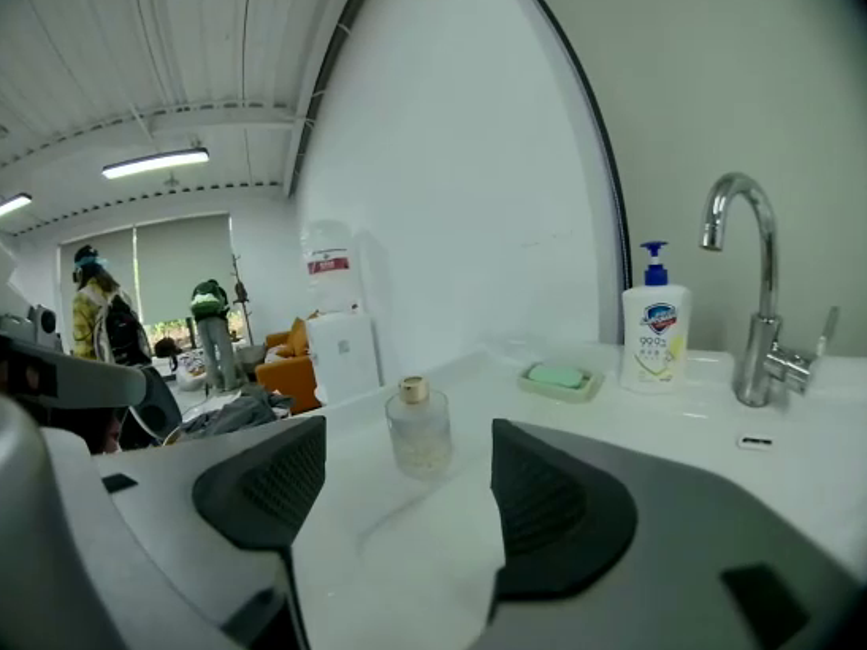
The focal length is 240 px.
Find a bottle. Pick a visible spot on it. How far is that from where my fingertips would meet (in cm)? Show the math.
Where the fingertips would meet: at (391, 416), depth ≈ 10.7 cm
Bottle: at (417, 428), depth ≈ 22.7 cm
Ahead = object depth − fingertip depth = 22.7 − 10.7 = 12.0 cm
Right of the fingertips ≈ 1.9 cm
Down from the fingertips ≈ 7.4 cm
Straight-line distance = √(ahead² + right² + down²) = √(12.0² + 1.9² + 7.4²) = 14.2 cm
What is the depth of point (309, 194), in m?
2.49
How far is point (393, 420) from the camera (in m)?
0.23
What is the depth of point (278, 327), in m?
3.73
